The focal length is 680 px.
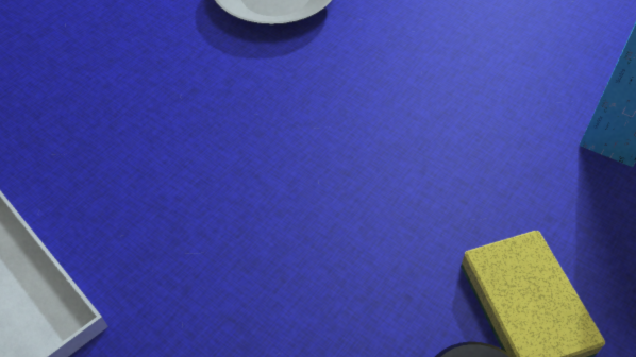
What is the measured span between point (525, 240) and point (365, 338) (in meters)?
0.159

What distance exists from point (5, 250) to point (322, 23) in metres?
0.401

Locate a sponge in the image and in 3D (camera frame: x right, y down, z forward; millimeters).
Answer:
[531,304], at (169, 100, 534)

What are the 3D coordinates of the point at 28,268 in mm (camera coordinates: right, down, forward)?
(-245, 76, 585)

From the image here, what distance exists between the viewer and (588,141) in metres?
0.648

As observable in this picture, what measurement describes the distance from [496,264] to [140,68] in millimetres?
422

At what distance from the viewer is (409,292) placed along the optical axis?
1.865 feet

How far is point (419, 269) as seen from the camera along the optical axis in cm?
58.1

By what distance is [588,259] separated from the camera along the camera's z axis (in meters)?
0.584

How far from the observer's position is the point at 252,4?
78.2 centimetres

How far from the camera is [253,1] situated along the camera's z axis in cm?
78.5

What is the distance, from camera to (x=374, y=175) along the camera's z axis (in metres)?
0.641

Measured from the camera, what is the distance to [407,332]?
54.8cm

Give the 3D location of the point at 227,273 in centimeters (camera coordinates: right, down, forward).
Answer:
(-7.7, 8.1, 58.2)
